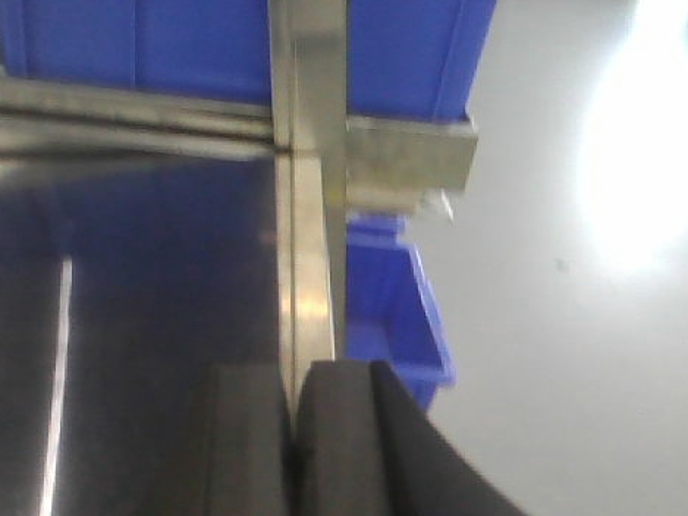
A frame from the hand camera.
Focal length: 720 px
A string stretched from the spot at (169, 493) to the spot at (478, 481) would measure 3.8 centimetres.
From the lens, the spot at (169, 493) is about 8.9 centimetres away.
The camera depth at the spot at (55, 282) is 45.2 centimetres.
